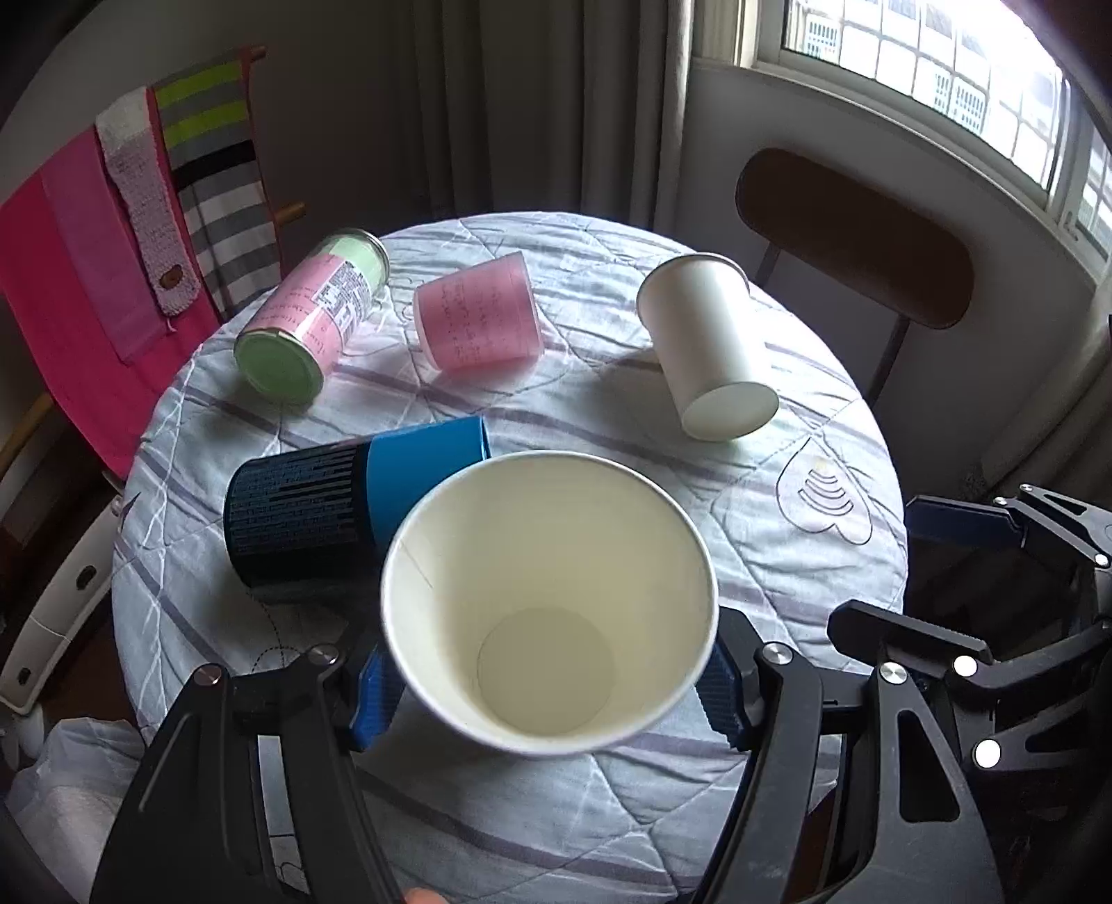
What's the grasp width for the pink cup at (x=477, y=315), in cm? Return JSON.
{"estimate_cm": 6.5}
Now find how far the pink cup at (x=477, y=315) is from the white paper cup at (x=550, y=591). [cm] Return JSON.
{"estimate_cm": 15.4}
